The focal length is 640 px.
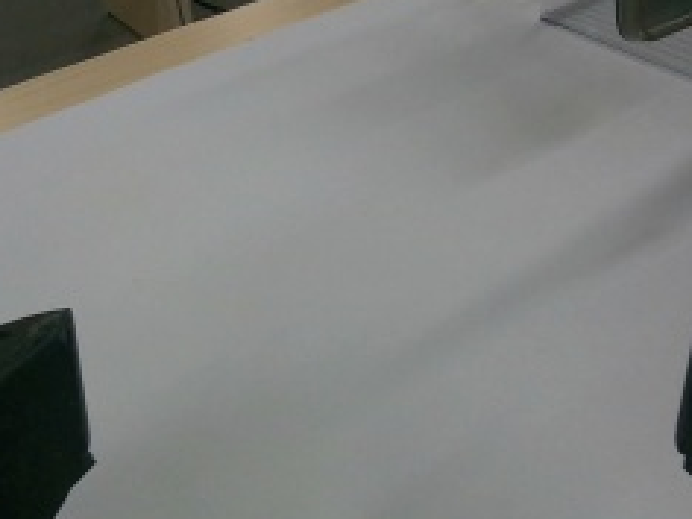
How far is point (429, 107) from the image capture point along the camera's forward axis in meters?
0.37

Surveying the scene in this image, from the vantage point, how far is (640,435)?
21.4 cm

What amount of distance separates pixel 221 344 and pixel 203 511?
2.65 inches

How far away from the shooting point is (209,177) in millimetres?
321

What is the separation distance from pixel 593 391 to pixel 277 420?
0.370 ft

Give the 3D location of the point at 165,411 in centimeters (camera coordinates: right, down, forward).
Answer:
(-6.3, 5.4, 21.9)

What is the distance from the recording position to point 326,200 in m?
0.31

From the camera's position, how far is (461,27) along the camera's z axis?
1.445ft

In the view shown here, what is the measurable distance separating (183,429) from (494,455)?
0.10m

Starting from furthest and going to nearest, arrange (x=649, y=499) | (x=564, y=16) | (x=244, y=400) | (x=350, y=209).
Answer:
(x=564, y=16) → (x=350, y=209) → (x=244, y=400) → (x=649, y=499)

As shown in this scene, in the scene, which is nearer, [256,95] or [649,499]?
[649,499]

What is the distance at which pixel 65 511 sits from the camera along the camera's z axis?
19.1 cm

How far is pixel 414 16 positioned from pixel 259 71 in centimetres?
12.8

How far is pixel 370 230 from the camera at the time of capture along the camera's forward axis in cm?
29.0

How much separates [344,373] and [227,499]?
0.06 meters

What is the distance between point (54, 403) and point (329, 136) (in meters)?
0.28

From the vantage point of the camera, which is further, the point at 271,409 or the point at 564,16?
the point at 564,16

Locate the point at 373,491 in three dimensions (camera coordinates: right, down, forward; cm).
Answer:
(0.9, 7.4, 19.9)

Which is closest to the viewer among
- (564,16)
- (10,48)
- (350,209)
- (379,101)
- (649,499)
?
(649,499)

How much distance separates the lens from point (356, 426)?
216mm

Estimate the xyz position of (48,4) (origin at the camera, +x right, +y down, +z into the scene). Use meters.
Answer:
(-1.023, -0.875, 2.177)

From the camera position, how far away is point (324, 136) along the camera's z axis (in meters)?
0.35
